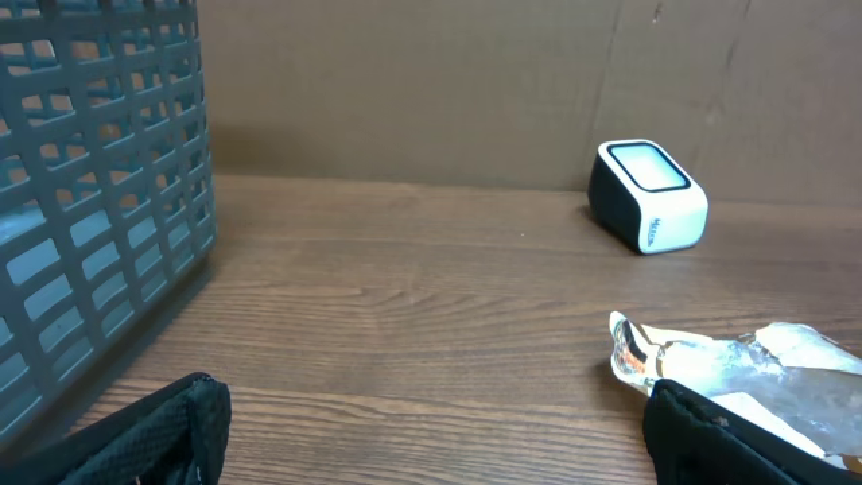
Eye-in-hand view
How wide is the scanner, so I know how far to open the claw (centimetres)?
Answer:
14.3 centimetres
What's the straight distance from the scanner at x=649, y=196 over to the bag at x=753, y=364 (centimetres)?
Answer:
20.8 centimetres
